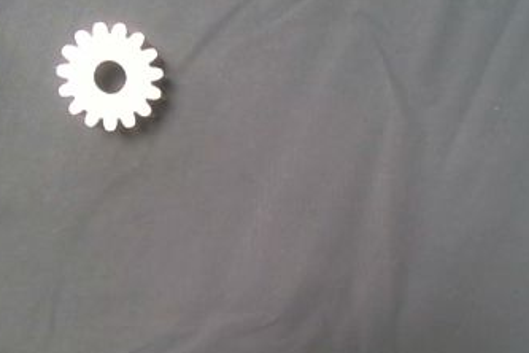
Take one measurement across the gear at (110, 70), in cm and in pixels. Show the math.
Physical span ≈ 5.1 cm
Edge pixels: (110, 29), (110, 131)
Apparent span = 131 - 29 = 102 px
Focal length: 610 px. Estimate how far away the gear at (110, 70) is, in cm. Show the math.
Depth = focal length × physical span / apparent span = 610 × 5.1 / 102 = 30.5 cm
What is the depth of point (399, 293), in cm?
36.6
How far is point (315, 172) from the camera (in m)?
0.35
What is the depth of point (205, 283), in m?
0.35
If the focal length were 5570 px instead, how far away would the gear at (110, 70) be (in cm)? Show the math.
Depth = focal length × physical span / apparent span = 5570 × 5.1 / 102 = 278.5 cm
